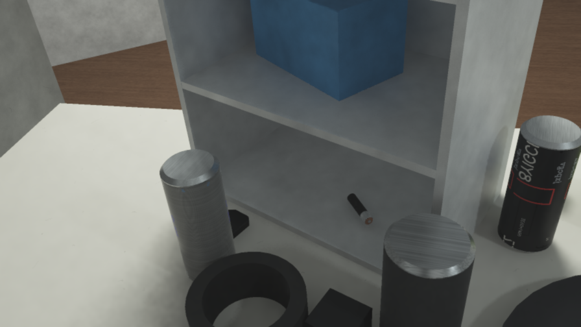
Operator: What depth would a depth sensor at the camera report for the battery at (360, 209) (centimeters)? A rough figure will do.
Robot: 57 centimeters
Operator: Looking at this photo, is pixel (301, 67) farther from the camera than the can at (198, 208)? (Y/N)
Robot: Y
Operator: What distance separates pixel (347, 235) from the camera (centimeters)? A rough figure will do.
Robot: 56 centimeters
